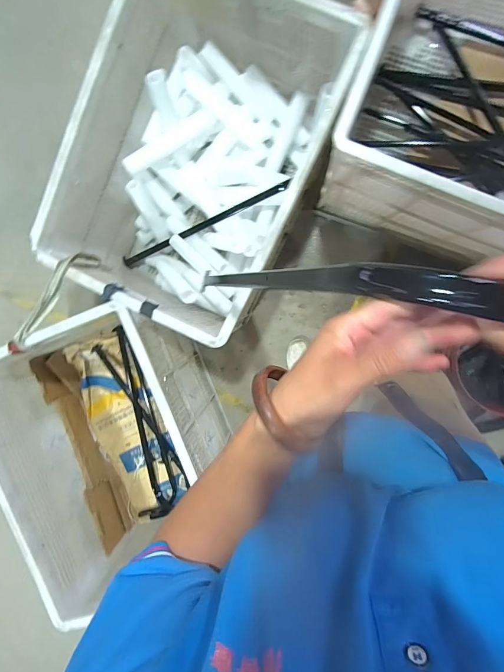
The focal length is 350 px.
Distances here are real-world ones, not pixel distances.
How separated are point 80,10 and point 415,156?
1447 mm

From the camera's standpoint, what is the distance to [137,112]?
3.508 ft

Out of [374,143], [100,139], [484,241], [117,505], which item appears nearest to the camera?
[484,241]

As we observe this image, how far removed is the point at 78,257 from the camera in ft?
3.239

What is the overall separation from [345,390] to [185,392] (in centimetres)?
95.7

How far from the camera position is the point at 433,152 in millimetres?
1181

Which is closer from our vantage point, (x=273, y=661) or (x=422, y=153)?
(x=273, y=661)

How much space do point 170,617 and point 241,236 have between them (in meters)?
1.150

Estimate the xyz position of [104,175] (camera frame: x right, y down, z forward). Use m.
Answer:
(-0.448, -0.486, 1.050)

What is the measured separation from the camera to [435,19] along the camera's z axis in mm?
1114

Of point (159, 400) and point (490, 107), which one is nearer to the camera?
point (159, 400)

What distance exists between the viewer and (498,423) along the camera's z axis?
50.68 inches

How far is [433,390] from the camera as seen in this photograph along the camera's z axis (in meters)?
0.738

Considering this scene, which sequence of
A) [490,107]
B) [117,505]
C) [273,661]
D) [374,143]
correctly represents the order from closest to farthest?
[273,661], [490,107], [374,143], [117,505]

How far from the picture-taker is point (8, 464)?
41.83 inches

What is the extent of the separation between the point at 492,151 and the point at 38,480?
1771mm

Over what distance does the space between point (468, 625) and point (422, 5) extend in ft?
4.936

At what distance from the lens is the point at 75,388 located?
4.629 ft

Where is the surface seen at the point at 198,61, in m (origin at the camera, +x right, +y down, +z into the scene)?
(-0.169, -0.858, 1.089)

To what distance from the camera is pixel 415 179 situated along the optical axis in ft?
2.290

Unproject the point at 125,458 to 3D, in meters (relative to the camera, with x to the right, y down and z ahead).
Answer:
(-0.536, 0.514, 1.474)

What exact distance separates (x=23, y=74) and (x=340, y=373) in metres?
1.946

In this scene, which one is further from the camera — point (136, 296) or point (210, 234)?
point (210, 234)
